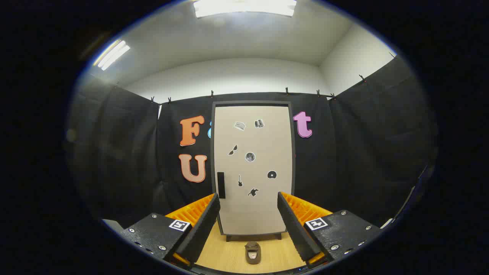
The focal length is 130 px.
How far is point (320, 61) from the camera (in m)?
1.67
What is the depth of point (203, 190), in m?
0.99
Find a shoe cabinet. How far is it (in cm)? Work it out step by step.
Position in the image: (252, 168)
Endpoints: (213, 171), (295, 169)
Size in pixels = sqrt((295 - 213)^2 + (171 - 169)^2) = 82 px
Real size ≈ 35.1 cm
Distance from the camera = focal length * real size / size in pixels = 130 * 35.1 / 82 = 55.6 cm
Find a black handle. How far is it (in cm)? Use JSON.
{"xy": [221, 185], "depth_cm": 48.4}
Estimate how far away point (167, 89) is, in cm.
169.2
